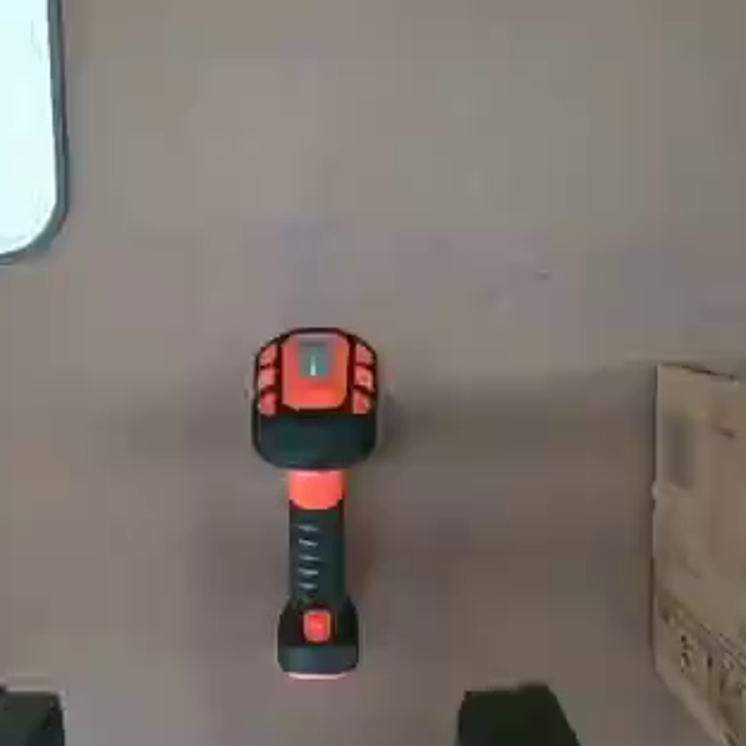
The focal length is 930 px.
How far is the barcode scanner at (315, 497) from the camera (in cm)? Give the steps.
Physical span ≈ 19.7 cm
Opposite edges: (315, 331), (315, 677)
Apparent span = 677 - 331 = 346 px
Distance from the camera = focal length × physical span / apparent span = 930 × 19.7 / 346 = 53.0 cm
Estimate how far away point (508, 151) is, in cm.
55.0
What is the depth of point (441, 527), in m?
0.59
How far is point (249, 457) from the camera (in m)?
0.58
